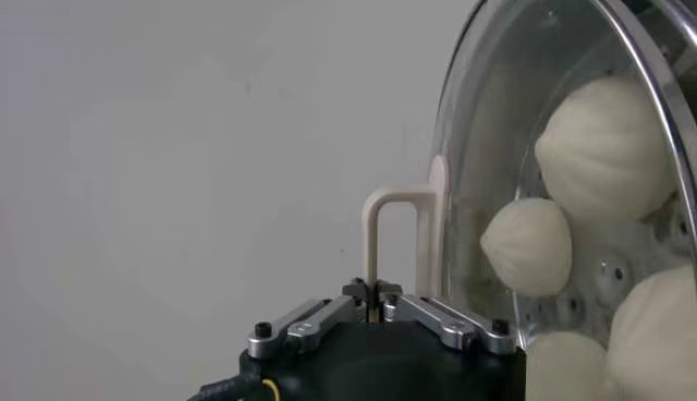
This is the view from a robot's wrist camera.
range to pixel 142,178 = 50.5 centimeters.
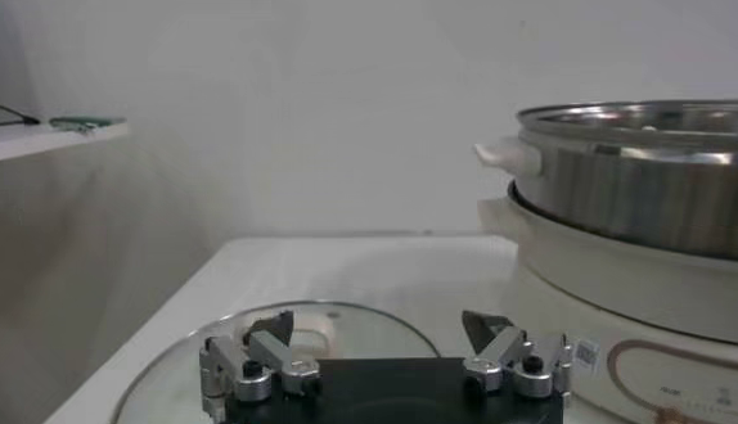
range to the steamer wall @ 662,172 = 25.3 centimeters.
